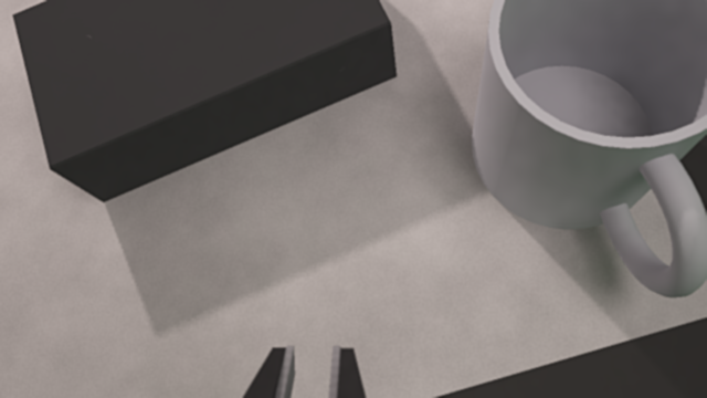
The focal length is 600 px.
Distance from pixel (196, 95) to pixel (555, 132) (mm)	132 millimetres
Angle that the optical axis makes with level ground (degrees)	70°
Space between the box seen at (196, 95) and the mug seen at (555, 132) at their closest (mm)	39 millimetres
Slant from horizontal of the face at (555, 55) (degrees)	90°
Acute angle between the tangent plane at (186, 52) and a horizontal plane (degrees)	0°
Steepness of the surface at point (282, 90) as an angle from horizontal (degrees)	90°
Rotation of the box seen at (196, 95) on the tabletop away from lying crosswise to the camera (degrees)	22°
